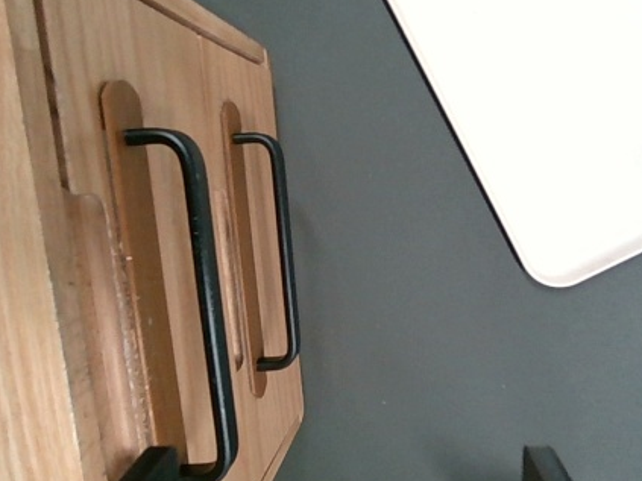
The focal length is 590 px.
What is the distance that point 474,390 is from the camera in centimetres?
53.6

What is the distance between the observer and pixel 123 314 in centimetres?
26.0

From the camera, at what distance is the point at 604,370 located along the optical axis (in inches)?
20.03

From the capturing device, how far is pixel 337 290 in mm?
547

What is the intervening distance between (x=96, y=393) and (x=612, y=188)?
43.2 centimetres

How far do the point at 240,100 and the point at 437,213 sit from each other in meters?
0.20

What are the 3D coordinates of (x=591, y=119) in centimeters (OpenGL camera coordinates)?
(23.0, 10.4, -47.9)

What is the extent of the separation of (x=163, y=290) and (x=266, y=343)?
0.18m

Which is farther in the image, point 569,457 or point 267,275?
point 569,457

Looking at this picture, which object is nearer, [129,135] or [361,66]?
[129,135]

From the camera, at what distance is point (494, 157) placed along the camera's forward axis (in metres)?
0.50

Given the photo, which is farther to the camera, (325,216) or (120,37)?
(325,216)

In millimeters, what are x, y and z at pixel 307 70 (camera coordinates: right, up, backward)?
(-11, 149, -521)

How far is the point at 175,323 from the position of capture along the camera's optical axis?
0.31 m

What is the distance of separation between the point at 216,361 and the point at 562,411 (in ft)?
1.27

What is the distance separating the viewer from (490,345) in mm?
526

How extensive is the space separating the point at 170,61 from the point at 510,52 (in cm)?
29.5

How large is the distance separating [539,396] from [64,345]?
1.435ft

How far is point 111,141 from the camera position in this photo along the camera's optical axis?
0.26 metres

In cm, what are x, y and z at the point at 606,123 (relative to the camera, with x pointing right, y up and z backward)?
(24.3, 10.0, -47.7)

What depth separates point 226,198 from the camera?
1.294 feet

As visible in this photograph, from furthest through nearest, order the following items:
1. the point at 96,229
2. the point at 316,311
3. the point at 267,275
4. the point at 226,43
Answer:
the point at 316,311 → the point at 267,275 → the point at 226,43 → the point at 96,229

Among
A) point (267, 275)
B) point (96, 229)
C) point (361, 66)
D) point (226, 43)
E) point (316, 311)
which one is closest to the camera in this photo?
point (96, 229)
